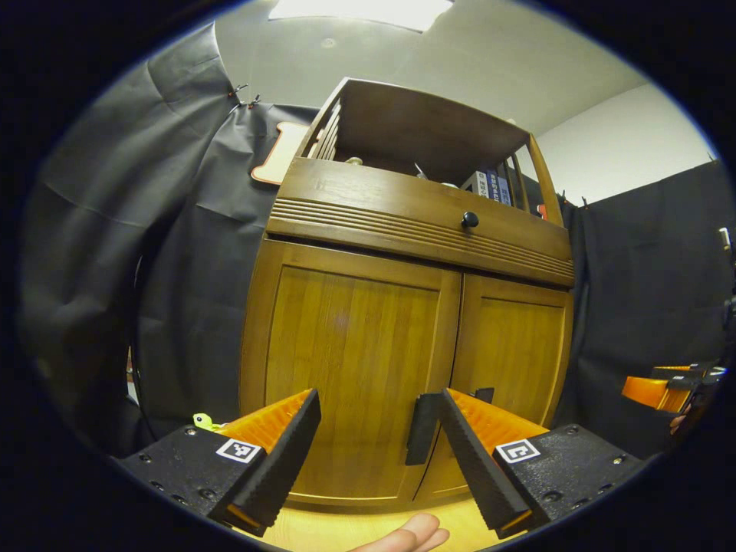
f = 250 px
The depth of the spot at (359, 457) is 9.2 inches.
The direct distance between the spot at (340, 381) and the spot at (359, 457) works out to 5.2 inches.
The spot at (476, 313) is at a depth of 11.8 inches.
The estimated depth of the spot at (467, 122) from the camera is 20.2 inches.
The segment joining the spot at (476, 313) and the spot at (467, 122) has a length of 23.5 inches.
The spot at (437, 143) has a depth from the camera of 24.5 inches.
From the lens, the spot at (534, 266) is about 13.0 inches away.
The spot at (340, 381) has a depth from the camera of 10.0 inches.
